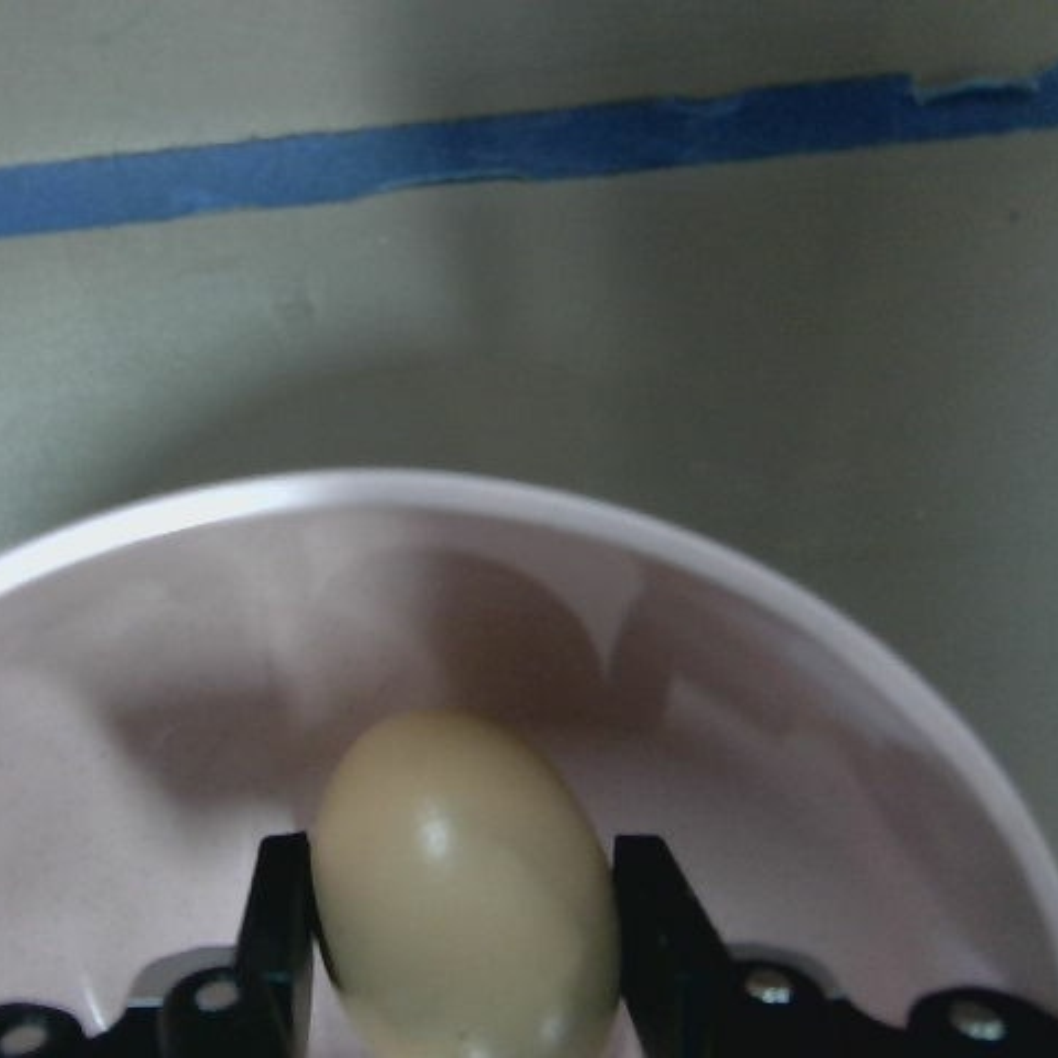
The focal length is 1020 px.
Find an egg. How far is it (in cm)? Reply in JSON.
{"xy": [459, 871], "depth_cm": 13.1}
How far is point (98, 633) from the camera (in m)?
0.162
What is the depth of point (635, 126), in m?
0.151
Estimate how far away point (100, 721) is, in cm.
16.4
